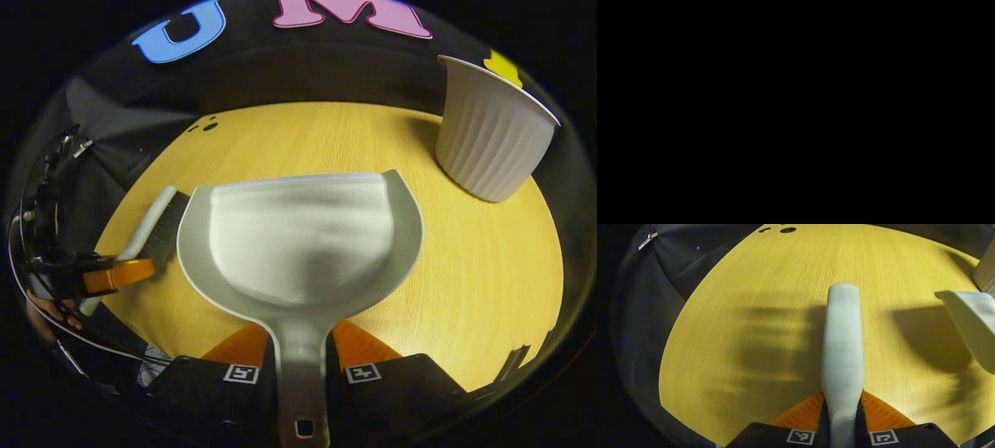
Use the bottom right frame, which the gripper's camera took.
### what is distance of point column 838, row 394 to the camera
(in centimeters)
10.5 centimeters

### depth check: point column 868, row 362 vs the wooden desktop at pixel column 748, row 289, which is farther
the wooden desktop at pixel column 748, row 289

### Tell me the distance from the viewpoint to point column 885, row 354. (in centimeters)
18.9 centimeters

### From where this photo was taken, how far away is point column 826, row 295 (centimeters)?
25.0 centimeters

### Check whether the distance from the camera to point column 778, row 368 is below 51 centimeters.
yes

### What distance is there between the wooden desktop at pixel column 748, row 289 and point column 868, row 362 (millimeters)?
263 millimeters

